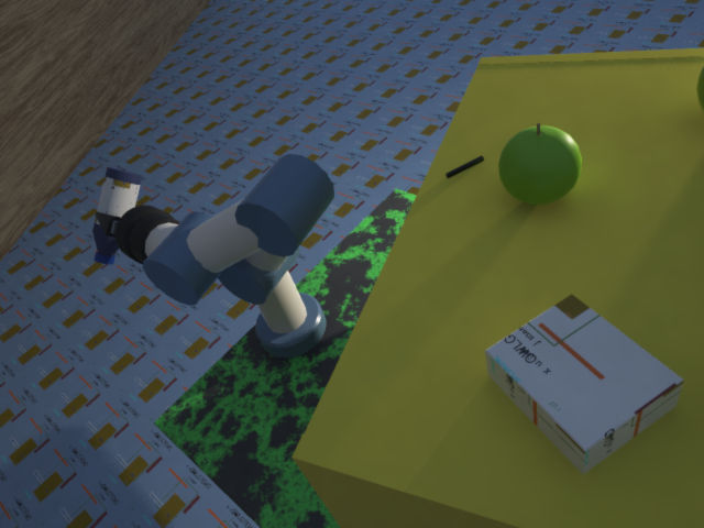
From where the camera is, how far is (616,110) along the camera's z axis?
0.547 m

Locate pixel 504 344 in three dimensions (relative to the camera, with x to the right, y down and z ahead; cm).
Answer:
(9.7, 5.1, 35.9)

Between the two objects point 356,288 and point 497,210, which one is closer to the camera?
point 497,210

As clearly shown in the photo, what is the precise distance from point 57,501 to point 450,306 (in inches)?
63.75

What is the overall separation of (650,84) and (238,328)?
5.097ft

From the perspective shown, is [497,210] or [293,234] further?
[293,234]

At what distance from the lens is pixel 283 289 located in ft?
2.639

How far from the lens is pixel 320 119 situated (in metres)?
2.736

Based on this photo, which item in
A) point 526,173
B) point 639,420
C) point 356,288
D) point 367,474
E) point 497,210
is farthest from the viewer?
point 356,288

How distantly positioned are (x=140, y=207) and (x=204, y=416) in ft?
1.041

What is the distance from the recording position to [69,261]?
242.0cm

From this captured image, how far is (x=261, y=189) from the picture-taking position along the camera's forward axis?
2.056 feet

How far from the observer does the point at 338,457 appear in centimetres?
36.6

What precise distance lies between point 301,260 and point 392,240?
3.601 ft

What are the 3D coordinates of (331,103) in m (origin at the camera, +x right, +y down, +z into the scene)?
(-0.101, -0.797, 2.815)

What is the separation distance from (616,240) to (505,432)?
0.606 feet

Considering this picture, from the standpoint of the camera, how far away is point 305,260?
205.8 cm

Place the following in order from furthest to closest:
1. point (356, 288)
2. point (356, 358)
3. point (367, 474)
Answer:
point (356, 288) > point (356, 358) > point (367, 474)

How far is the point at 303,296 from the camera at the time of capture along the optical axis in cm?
90.3

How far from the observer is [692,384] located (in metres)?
0.343

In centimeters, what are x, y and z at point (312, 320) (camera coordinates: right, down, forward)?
(-6.0, 8.6, 86.2)

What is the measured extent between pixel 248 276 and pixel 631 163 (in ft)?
1.531

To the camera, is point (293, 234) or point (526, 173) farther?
point (293, 234)
